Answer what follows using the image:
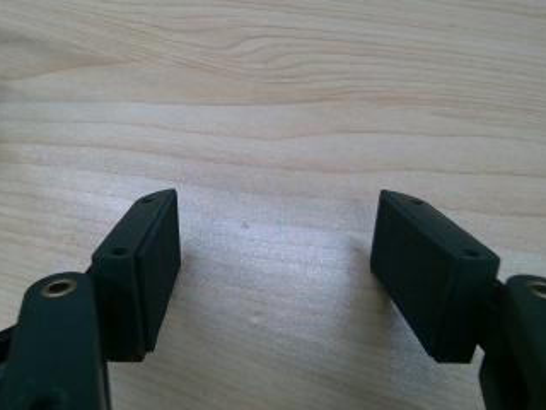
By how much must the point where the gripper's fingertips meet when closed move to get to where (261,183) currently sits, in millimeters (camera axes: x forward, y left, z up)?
(6, 4, 13)

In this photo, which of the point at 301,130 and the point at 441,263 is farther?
the point at 301,130

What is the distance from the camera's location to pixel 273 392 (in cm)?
9.0

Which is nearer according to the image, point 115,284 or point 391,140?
point 115,284

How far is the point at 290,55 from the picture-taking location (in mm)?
149

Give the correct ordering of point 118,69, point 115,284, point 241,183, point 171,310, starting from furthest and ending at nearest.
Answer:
point 118,69 > point 241,183 > point 171,310 > point 115,284

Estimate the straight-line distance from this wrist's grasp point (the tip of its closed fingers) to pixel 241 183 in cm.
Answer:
1.8

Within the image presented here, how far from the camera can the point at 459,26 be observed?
0.16 metres

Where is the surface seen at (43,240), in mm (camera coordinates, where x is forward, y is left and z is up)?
(104, 67, -10)

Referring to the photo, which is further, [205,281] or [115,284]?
[205,281]

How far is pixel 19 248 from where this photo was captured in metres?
0.10

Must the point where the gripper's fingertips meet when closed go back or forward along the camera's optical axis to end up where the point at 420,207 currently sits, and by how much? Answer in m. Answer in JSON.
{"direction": "back", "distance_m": 0.028}

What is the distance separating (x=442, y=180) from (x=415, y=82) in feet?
0.15

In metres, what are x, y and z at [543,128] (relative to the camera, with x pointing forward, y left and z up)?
(0.137, -0.095, 0.027)

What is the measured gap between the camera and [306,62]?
0.485 ft

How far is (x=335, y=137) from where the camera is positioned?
130 mm

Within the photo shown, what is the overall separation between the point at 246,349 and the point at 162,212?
0.04m

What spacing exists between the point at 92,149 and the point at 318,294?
0.09m

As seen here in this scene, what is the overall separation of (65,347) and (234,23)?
147 mm

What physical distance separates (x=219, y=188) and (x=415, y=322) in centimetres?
6.7

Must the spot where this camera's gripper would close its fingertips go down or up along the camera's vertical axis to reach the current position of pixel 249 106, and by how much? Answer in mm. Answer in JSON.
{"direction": "up", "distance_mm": 42}

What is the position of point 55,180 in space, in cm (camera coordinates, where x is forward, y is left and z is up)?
(11.4, 7.0, 0.8)

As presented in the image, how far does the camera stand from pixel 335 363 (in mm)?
94

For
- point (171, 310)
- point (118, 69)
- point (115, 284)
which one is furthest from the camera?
point (118, 69)

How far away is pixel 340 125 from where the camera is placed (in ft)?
0.43

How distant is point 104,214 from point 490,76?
0.15 metres

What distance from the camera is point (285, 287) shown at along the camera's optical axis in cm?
10.2
